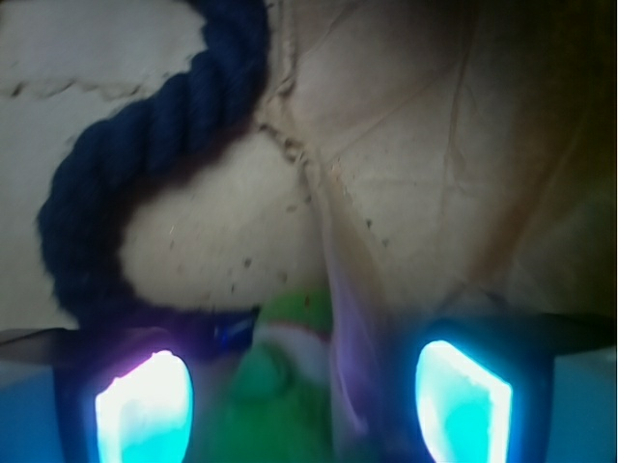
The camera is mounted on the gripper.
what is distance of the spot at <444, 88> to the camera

~93 mm

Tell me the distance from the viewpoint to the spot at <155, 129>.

~77 mm

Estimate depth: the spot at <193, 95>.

~75 mm

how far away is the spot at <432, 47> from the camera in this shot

~90 mm

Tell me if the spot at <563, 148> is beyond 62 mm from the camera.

yes

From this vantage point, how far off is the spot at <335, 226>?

~100 mm

